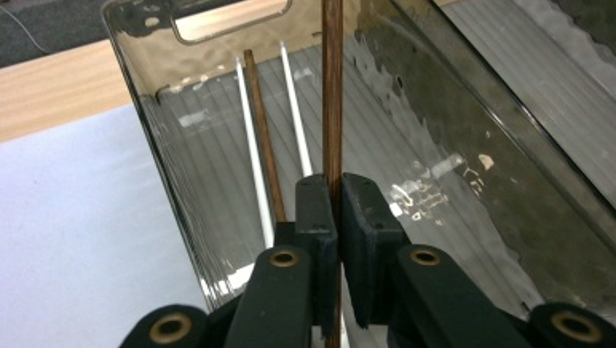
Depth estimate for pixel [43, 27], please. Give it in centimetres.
Around 116.7 centimetres.
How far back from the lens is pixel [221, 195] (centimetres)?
Around 22.4 centimetres.
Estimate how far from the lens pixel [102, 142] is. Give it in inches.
Around 9.4 inches.
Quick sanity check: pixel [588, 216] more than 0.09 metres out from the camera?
Yes.
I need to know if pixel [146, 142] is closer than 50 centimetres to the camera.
Yes.
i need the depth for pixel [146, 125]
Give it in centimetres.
Around 15.7 centimetres.
